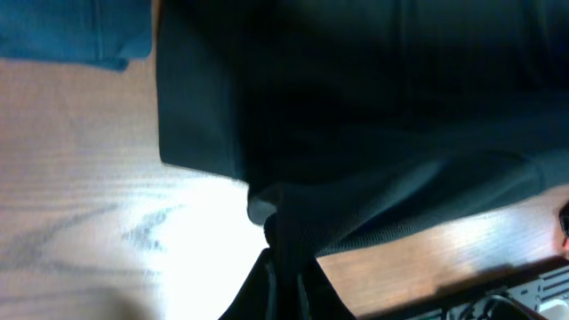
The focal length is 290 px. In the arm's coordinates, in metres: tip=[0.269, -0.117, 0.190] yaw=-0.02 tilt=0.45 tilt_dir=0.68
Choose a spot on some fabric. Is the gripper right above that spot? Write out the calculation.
Fabric: pixel (93, 32)
Going straight down, the gripper lands at: (214, 161)
Gap right in the picture ≈ -0.075 m
Gap up in the picture ≈ 0.094 m
Picture right, in the arm's axes = (cos(yaw), sin(yaw)) = (cos(-0.02), sin(-0.02)) = (1.000, -0.020)
Picture up, in the arm's axes = (-sin(yaw), cos(yaw)) = (0.020, 1.000)
Move = gap right × picture right + gap up × picture up = -0.075 × (1.000, -0.020) + 0.094 × (0.020, 1.000) = (-0.073, 0.096) m
New position = tip + move = (0.269, -0.117) + (-0.073, 0.096) = (0.196, -0.021) m
Length of the move = √((-0.073)² + 0.096²) = 0.121 m
Lined up (within 0.02 m)? 0.121 ≥ 0.02, so no
